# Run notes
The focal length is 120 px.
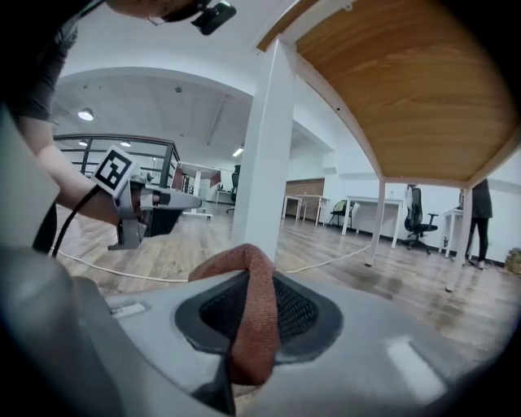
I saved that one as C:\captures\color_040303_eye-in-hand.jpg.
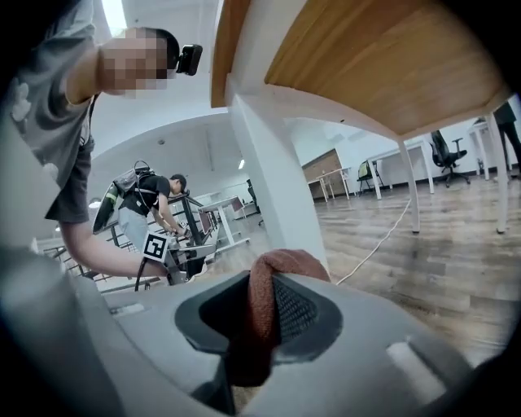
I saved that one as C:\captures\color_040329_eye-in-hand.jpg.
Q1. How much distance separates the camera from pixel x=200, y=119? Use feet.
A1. It's roughly 5.0 feet from the lens.

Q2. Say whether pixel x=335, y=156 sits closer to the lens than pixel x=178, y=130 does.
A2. No

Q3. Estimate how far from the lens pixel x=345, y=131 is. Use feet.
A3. Pixel x=345, y=131 sits about 7.6 feet away.

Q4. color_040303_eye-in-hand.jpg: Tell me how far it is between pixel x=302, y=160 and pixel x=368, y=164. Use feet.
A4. I get 7.3 feet.

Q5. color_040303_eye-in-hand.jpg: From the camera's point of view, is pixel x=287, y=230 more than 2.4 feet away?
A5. Yes

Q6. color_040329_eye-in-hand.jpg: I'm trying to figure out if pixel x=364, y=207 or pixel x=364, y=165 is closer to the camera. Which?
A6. Pixel x=364, y=207 is closest.

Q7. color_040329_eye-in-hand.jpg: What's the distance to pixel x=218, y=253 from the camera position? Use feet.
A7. It's 5.8 feet away.

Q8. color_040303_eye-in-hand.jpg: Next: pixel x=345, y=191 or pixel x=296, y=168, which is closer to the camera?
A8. Should be pixel x=345, y=191.

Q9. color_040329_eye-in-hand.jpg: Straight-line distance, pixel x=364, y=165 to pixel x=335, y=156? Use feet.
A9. That's roughly 3.4 feet.

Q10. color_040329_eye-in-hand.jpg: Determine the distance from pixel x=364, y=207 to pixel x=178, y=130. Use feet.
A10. Approximately 10.3 feet.

